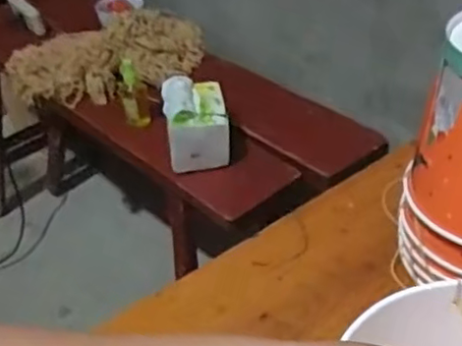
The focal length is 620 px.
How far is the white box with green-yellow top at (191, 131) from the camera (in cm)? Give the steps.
Endpoints: (184, 76), (199, 172)
Physical span ≈ 15.9 cm
Span in the image = √((199 - 184)² + (172 - 76)²) = 97 px
Distance = focal length × physical span / span in the image = 620 × 15.9 / 97 = 101.6 cm
